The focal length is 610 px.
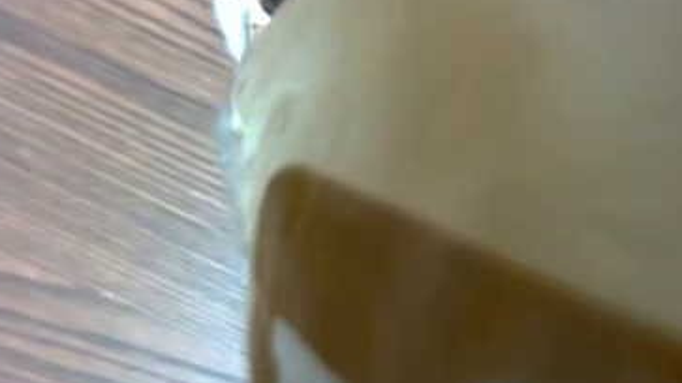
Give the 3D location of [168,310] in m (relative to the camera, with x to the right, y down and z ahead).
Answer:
(-0.065, 0.045, 0.233)

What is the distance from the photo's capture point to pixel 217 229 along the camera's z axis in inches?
8.51

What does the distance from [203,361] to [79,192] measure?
0.078 metres

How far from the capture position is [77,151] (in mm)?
220

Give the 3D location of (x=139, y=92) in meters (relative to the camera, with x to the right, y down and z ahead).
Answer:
(-0.065, -0.032, 0.206)

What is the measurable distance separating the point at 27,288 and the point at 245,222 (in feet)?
0.334

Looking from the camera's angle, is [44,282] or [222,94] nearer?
[222,94]

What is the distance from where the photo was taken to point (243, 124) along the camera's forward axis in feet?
0.651

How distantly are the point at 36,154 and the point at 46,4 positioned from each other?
0.173 feet

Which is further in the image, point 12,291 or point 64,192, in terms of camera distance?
point 12,291

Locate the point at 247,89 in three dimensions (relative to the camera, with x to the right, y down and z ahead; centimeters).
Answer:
(-2.9, -3.2, 19.5)

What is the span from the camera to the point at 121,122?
8.33 inches

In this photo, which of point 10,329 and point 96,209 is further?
point 10,329

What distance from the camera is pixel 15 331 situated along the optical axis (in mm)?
257

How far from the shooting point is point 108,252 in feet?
0.759

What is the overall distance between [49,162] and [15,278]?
0.056 metres

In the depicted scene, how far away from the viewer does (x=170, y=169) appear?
213 millimetres

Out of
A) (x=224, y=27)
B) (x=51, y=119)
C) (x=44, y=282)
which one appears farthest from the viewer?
(x=44, y=282)

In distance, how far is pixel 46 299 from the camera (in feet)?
0.810

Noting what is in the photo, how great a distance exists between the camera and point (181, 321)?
0.233 meters

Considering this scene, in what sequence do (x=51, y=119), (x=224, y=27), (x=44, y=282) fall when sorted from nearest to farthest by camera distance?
(x=224, y=27), (x=51, y=119), (x=44, y=282)

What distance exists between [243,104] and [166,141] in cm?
3.2

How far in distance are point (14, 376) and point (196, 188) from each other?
13.3 centimetres
